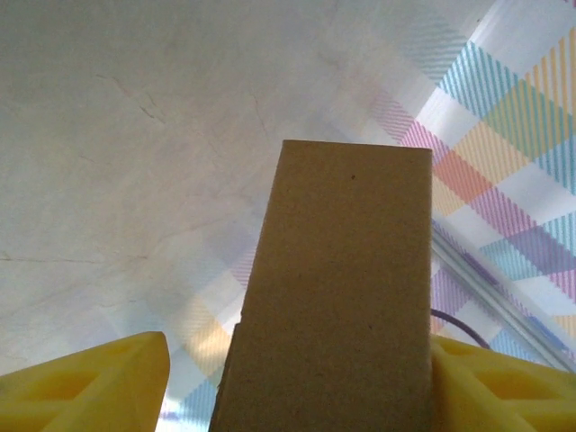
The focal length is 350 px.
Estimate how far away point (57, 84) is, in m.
0.097
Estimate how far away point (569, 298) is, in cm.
60.0
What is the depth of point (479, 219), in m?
0.645
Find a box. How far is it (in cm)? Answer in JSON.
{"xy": [337, 298], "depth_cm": 7.7}
